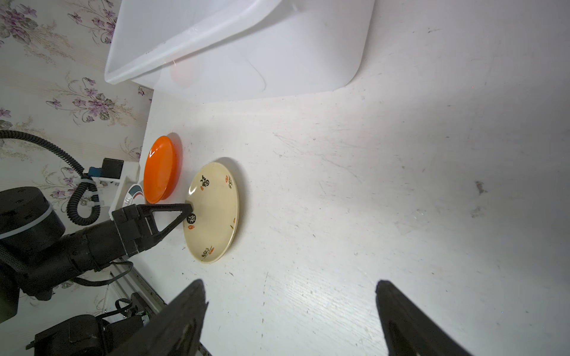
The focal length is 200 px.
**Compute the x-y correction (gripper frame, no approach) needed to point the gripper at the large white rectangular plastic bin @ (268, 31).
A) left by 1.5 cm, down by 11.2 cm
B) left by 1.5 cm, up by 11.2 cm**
B)

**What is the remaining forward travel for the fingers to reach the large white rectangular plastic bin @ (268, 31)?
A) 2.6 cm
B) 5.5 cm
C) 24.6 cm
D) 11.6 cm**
D)

